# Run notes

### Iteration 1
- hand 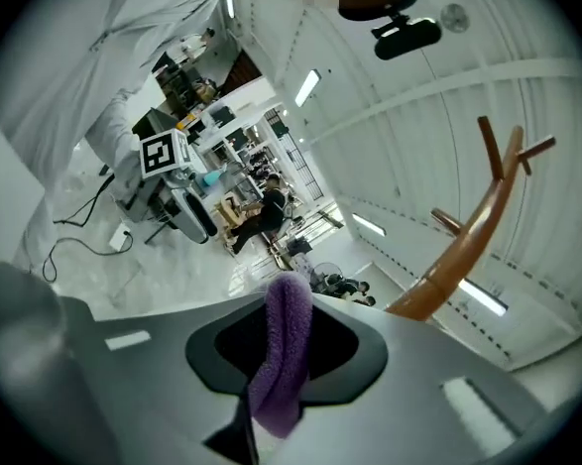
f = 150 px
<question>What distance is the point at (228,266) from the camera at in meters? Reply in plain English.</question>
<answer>The depth at the point at (228,266) is 2.17 metres.</answer>

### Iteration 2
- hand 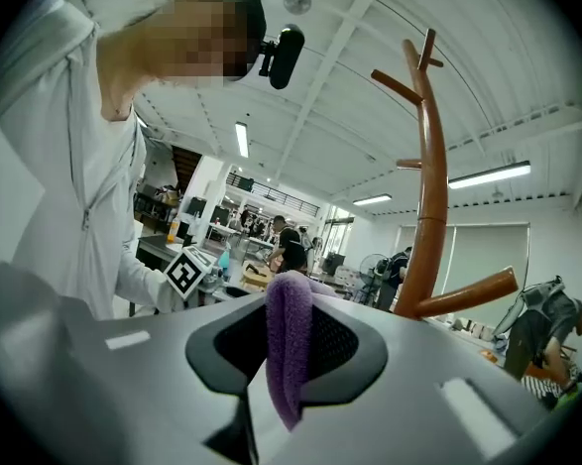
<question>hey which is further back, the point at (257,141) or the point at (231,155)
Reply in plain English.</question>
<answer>Of the point at (257,141) and the point at (231,155), the one with the larger depth is the point at (231,155).</answer>
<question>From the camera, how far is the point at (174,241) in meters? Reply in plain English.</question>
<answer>The z-distance from the camera to the point at (174,241) is 1.23 metres.</answer>
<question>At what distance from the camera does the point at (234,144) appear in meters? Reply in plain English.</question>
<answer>The point at (234,144) is at a depth of 3.24 metres.</answer>
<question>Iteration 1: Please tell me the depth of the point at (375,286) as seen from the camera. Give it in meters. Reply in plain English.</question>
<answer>The picture puts the point at (375,286) at a depth of 3.77 metres.</answer>
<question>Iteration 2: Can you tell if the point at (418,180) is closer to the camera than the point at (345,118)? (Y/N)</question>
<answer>N</answer>
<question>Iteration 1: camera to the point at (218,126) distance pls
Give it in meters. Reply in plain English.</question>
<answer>The point at (218,126) has a depth from the camera of 3.18 metres.</answer>
